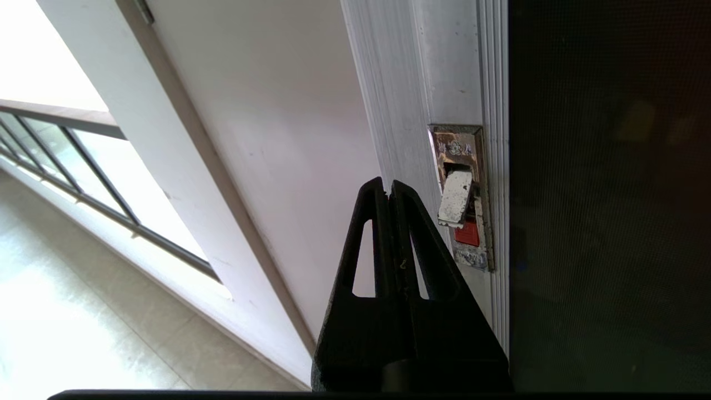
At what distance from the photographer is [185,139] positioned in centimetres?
82.0

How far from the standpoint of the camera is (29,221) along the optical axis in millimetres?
4023

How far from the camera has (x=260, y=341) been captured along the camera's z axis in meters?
1.614

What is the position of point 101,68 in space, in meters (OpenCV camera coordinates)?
(-0.625, -0.324, 0.883)

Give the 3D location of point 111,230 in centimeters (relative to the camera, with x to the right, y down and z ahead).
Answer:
(-171.6, 21.1, 252.5)

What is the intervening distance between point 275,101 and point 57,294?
3.157 metres

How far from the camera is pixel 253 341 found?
5.651 feet

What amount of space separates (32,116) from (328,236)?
7.362ft

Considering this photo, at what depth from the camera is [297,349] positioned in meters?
1.307

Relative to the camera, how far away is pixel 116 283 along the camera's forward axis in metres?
2.660

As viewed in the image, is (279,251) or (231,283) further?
(231,283)

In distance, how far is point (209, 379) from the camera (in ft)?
5.934

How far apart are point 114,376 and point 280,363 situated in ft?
3.544

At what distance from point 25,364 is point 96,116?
1901mm

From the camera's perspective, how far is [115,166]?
169.7cm

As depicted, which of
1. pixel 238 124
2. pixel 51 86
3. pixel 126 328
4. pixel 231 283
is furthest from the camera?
pixel 126 328

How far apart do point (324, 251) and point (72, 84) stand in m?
1.379

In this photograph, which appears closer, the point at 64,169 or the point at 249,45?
the point at 249,45

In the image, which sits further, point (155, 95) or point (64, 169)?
point (64, 169)

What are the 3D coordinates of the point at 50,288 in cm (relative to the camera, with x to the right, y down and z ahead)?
(-241.7, 69.0, 284.0)

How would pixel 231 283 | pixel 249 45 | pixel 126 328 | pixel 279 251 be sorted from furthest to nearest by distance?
1. pixel 126 328
2. pixel 231 283
3. pixel 279 251
4. pixel 249 45

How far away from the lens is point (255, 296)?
48.28 inches

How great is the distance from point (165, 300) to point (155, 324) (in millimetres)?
187
